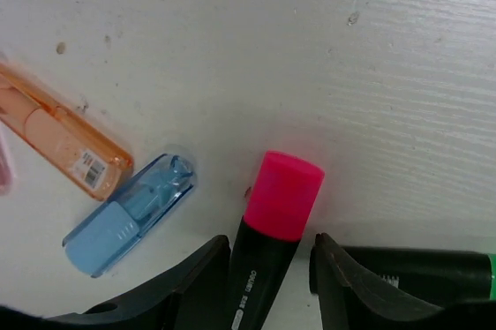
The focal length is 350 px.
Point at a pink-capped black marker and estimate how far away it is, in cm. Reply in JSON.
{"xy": [287, 185], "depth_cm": 14.2}
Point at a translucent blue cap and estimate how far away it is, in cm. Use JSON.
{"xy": [102, 238], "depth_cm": 17.0}
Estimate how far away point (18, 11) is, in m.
0.153
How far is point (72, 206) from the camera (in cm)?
18.3
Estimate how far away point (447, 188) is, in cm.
14.5
